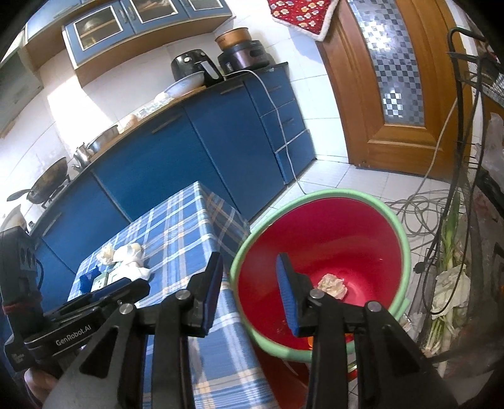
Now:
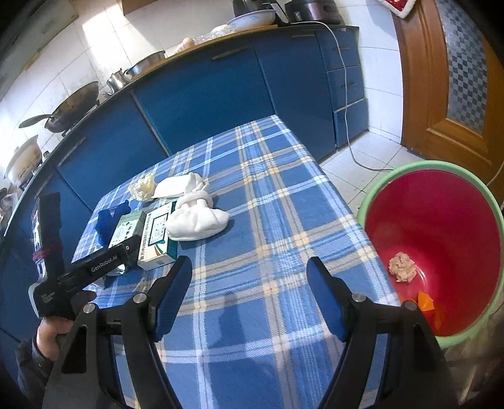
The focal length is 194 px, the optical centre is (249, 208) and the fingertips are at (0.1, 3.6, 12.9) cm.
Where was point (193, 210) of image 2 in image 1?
[129, 269]
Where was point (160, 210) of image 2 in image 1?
[116, 271]
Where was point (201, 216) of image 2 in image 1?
[133, 273]
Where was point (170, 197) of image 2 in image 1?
[122, 261]
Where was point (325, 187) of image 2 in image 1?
[206, 243]
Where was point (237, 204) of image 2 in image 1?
[157, 262]
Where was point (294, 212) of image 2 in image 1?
[184, 264]
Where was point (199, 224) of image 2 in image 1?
[132, 279]
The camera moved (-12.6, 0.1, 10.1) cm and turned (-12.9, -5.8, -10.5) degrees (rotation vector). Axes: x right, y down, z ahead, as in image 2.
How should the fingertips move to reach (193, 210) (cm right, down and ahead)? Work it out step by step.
In image 1: (129, 269)
Lens distortion: too large to triangulate
Estimated depth ≈ 20.6 cm
Right of the camera ≈ -6.2 cm
Down from the camera ≈ 0.2 cm
From the fingertips = (right, down, depth) − fingertips = (-6.2, 0.2, 20.6) − (0.1, 3.6, 12.9) = (-6.3, -3.4, 7.7) cm
Is that point where the fingertips would close? no
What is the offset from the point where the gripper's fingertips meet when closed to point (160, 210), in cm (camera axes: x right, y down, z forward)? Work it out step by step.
In image 1: (116, 271)
Lens distortion: too large to triangulate
Estimated depth ≈ 25.2 cm
Right of the camera ≈ -12.5 cm
Down from the camera ≈ 0.4 cm
From the fingertips = (right, down, depth) − fingertips = (-12.5, 0.4, 25.2) − (0.1, 3.6, 12.9) = (-12.6, -3.2, 12.3) cm
Is that point where the fingertips would close? no
